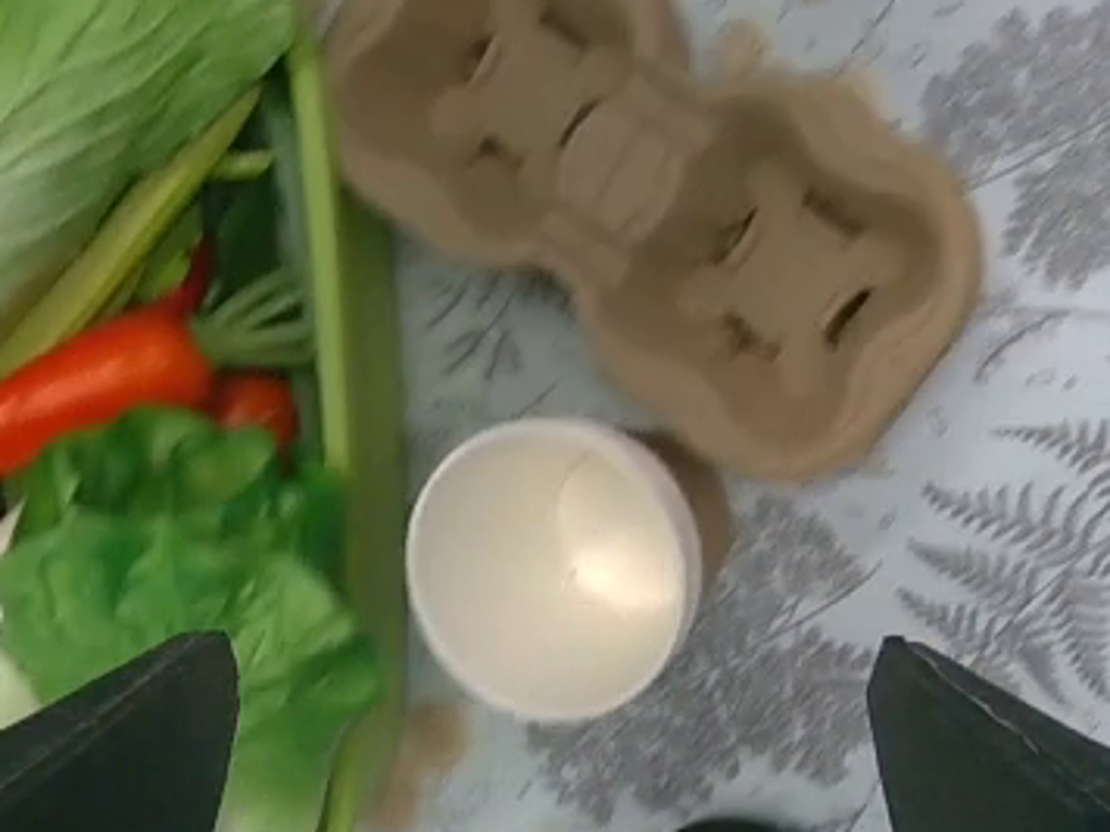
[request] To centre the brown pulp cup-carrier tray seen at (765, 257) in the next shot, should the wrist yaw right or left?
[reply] right
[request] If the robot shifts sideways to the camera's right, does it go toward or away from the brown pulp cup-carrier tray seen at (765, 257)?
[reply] toward
